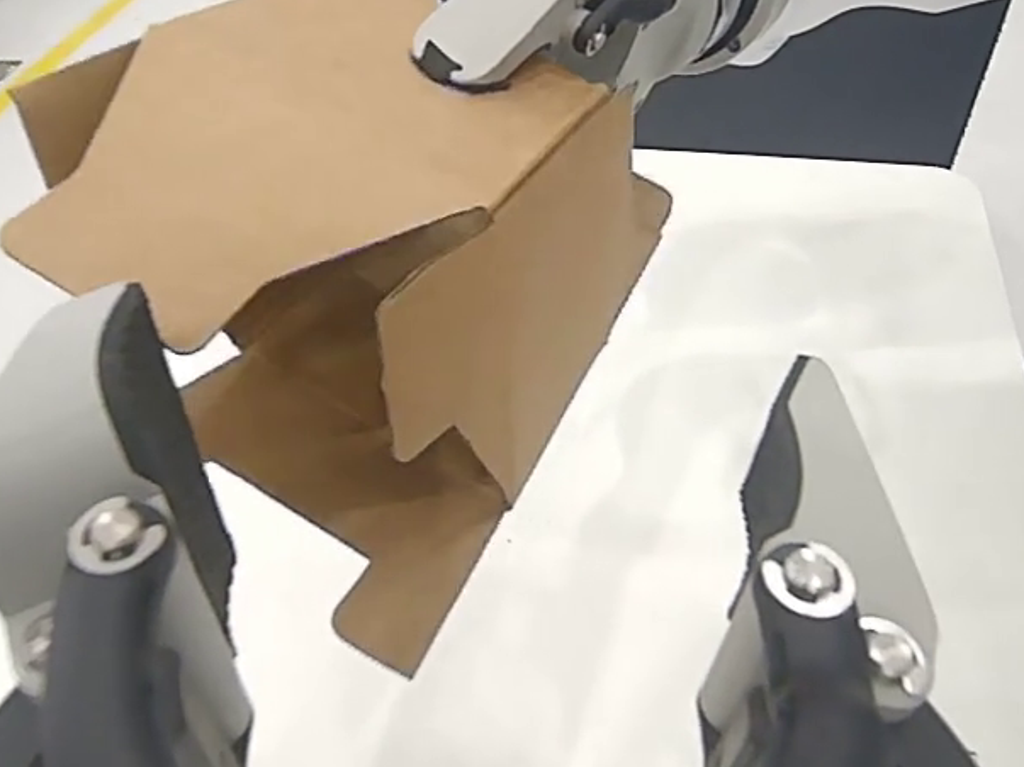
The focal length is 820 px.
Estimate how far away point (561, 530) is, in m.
0.405
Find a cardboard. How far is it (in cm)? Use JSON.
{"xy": [347, 162], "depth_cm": 16.2}
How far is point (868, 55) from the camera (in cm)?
104.4
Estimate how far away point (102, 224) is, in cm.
14.2
